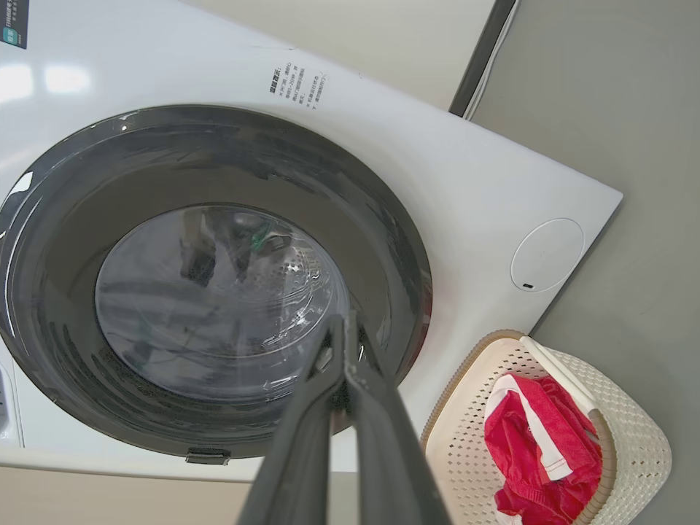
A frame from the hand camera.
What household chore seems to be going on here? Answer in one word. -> Laundry
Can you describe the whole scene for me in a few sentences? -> A white front-loading washing machine with a large, round, dark-rimmed glass door fills much of the tilted view, and a dark gripper reaches in from the bottom edge. At the lower right, a cream perforated basket with a tan rim holds red and white clothing. A plain grey surface is visible along the right side.
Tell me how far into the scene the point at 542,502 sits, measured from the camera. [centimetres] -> 41.1 cm.
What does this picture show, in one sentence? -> It shows a dark gripper in front of a white front-loading washing machine, with a cream basket of red and white clothing beside it.
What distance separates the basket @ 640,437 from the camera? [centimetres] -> 35.2 cm.
